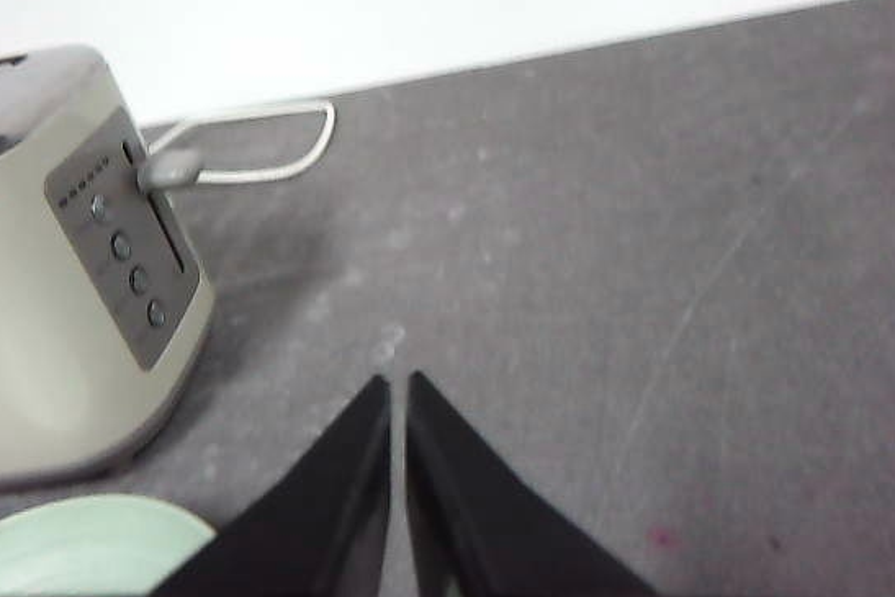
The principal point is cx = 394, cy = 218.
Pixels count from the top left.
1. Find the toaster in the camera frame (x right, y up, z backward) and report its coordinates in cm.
(-14.9, -3.2, -31.0)
